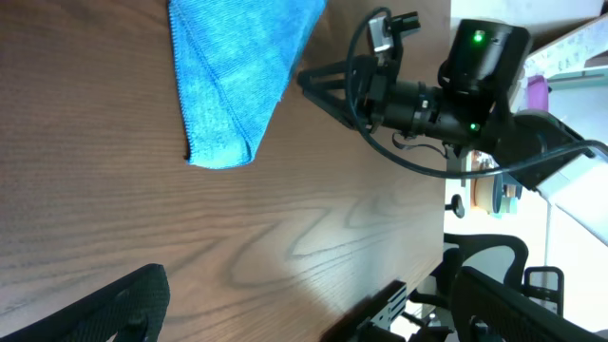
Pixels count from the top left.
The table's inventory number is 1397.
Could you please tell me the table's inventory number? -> Inventory number 1397
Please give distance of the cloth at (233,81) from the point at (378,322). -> approximately 47.9 cm
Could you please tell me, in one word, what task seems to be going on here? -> Folding
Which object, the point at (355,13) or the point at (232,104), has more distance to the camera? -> the point at (355,13)
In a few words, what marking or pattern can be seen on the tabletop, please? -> Dark, wavy wood grain
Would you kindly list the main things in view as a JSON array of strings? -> ["blue cloth", "wooden table", "black robot arm", "black gripper fingers", "black cable", "black chair"]
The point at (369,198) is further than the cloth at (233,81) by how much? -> approximately 25.3 cm
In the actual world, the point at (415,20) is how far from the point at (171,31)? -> approximately 25.2 cm
